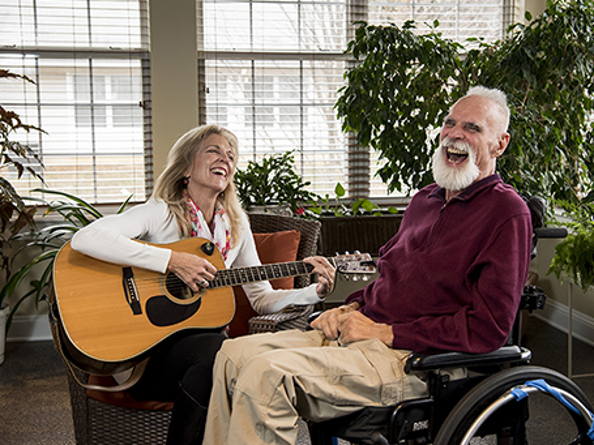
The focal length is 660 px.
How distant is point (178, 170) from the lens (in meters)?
2.11

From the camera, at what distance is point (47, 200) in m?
3.73

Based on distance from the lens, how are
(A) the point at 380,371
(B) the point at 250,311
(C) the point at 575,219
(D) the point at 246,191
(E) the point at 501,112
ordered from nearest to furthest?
1. (A) the point at 380,371
2. (E) the point at 501,112
3. (B) the point at 250,311
4. (C) the point at 575,219
5. (D) the point at 246,191

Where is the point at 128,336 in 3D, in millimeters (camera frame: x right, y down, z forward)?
(-448, 302, 1756)

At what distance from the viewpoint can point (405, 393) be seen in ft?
5.01

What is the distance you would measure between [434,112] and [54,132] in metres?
2.09

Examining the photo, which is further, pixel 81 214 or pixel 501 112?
pixel 81 214

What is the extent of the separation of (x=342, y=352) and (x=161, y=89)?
254cm

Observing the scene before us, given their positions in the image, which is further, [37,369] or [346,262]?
[37,369]

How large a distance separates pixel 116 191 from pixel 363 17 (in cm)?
179

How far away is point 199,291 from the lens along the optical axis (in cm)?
189

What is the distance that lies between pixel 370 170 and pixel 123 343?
8.65ft

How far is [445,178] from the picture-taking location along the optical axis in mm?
1793

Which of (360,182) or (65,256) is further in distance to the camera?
(360,182)

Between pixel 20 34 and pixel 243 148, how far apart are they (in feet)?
4.46

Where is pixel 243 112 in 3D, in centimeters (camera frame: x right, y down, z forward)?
(-32, -65, 392)

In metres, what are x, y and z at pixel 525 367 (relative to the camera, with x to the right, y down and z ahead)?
(0.53, 0.34, 1.50)

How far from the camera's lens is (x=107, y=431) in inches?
71.7

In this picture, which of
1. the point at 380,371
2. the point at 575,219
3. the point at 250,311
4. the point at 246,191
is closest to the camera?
the point at 380,371

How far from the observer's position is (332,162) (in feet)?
13.4

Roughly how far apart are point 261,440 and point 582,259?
1.68 meters

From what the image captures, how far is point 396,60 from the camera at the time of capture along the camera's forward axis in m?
3.12

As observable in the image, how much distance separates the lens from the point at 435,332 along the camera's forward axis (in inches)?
61.3
